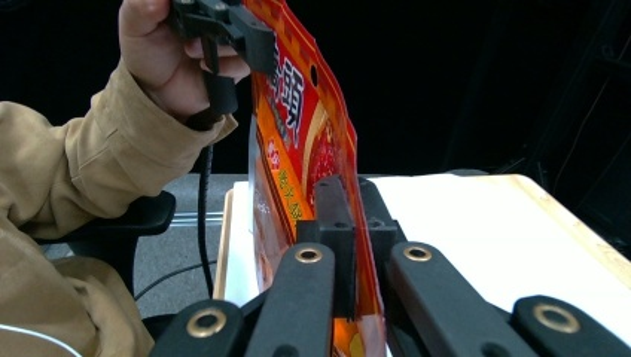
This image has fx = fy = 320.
<question>What's the distance to point <588, 79> from the camera position in mm? Leave out the unit.</question>
<answer>1191</answer>
<question>What distance separates point <526, 217> from the camera in mm? Leave out the unit.</question>
<answer>517</answer>
<question>What is the Euclidean distance between point <526, 217> and point <85, 171> in mm? Leave out the unit.</question>
<answer>618</answer>
<question>Looking at this photo, is point <191, 101> farther from the camera than point <314, 240>? Reply YES or NO.</question>
<answer>YES</answer>
<question>From the camera, how far is point <85, 171> in mm? Leave out the unit.</question>
<answer>353</answer>
<question>Give the depth of point <575, 189> relative to the camera. Answer in mm. Leave out the unit.</question>
<answer>1385</answer>
<question>Determine the distance from point <157, 268> to point <191, 101>. Answer in mm. Leave out the unit.</question>
<answer>1084</answer>
<question>What is the distance between the camera and point <157, 268> in mm? Leave out the unit.</question>
<answer>1188</answer>
